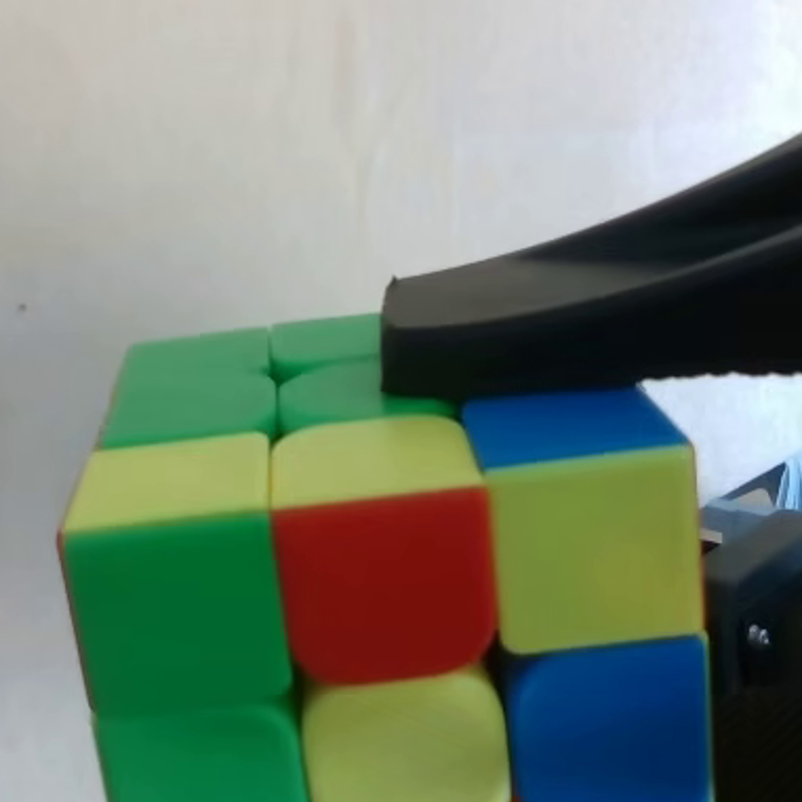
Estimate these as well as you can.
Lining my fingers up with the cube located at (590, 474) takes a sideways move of 2 cm right.
